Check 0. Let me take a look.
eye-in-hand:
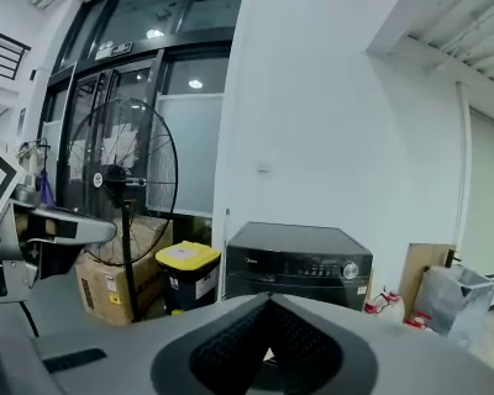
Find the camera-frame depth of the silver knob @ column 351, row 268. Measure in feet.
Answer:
About 2 feet.
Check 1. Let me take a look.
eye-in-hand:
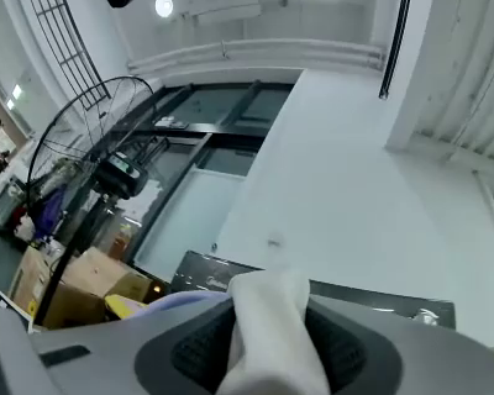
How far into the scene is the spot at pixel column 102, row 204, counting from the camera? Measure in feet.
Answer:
I'd say 2 feet.
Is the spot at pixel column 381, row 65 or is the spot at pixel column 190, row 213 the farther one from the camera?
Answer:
Probably the spot at pixel column 381, row 65.
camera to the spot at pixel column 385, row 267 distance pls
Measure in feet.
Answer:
Depth: 3 feet.
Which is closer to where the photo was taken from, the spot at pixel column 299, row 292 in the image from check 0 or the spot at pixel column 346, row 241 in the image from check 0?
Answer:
The spot at pixel column 299, row 292 in the image from check 0 is nearer.
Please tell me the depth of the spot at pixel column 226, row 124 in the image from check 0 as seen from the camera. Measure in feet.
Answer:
The camera is 5 feet from the spot at pixel column 226, row 124 in the image from check 0.
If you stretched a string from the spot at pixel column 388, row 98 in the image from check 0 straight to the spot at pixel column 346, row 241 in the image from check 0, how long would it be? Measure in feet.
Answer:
roughly 5 feet
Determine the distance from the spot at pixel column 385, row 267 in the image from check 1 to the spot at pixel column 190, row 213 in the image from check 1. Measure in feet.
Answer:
It's about 6 feet.
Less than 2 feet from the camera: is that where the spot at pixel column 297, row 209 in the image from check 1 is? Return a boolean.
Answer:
false
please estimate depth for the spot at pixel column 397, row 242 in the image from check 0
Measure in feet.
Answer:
Its depth is about 4 feet.
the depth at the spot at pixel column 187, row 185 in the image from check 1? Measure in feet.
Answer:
7 feet from the camera.
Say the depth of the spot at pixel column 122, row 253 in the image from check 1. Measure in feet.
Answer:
The camera is 5 feet from the spot at pixel column 122, row 253 in the image from check 1.
